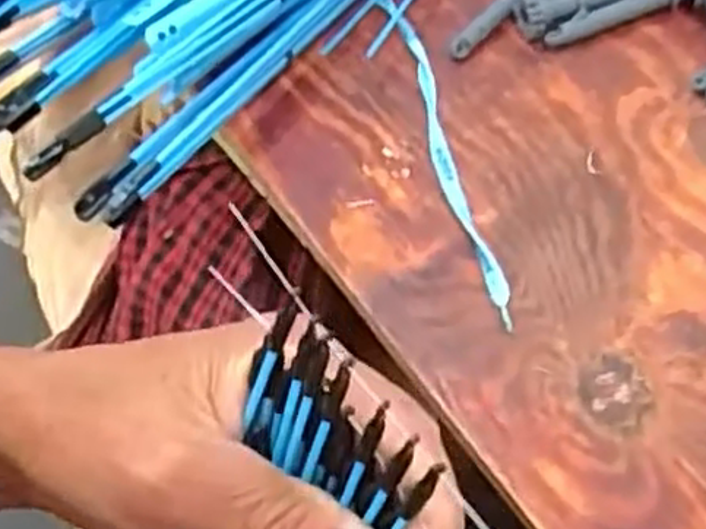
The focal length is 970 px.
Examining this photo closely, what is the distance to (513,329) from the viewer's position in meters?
0.391

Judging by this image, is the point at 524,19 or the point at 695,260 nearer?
the point at 695,260

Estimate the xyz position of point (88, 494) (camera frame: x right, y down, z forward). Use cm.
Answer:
(-6.6, 5.7, 24.6)

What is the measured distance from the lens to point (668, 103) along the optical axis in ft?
1.482

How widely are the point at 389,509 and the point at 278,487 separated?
0.029 meters

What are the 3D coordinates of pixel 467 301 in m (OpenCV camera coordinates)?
(0.047, 0.015, 0.400)

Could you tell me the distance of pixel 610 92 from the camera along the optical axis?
46.0cm

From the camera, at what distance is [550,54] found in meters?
0.475

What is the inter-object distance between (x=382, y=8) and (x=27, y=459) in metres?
0.316

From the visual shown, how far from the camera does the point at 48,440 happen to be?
25.3 cm

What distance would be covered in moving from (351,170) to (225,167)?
33.7 cm

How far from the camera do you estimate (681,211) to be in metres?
0.417

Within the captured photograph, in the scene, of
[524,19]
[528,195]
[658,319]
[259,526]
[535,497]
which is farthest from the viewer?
[524,19]

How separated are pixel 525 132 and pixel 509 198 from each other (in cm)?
4.1

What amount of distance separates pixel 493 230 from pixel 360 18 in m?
0.147

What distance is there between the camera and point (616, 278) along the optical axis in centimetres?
39.8

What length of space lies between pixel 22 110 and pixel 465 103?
20.3cm

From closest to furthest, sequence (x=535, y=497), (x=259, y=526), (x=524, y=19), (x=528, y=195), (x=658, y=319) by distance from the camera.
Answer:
(x=259, y=526) < (x=535, y=497) < (x=658, y=319) < (x=528, y=195) < (x=524, y=19)

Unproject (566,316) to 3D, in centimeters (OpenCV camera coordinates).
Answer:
(8.7, 2.1, 39.1)

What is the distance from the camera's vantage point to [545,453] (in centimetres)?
36.1

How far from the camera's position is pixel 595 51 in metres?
0.474

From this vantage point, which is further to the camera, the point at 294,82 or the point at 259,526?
the point at 294,82

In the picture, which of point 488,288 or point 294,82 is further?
point 294,82
